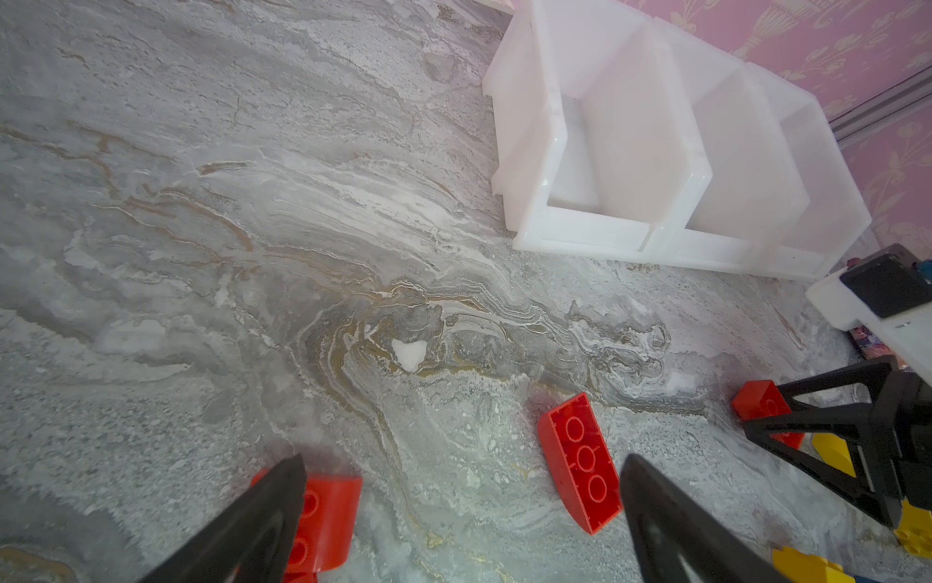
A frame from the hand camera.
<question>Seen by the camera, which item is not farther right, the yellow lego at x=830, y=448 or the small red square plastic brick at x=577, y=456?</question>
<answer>the small red square plastic brick</answer>
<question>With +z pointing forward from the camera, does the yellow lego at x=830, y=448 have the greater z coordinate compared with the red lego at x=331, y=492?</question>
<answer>yes</answer>
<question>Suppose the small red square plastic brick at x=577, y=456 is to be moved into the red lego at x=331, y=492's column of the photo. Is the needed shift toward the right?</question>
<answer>no</answer>
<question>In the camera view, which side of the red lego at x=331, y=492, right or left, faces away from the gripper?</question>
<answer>left</answer>
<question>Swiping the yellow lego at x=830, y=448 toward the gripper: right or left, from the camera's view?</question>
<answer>left</answer>
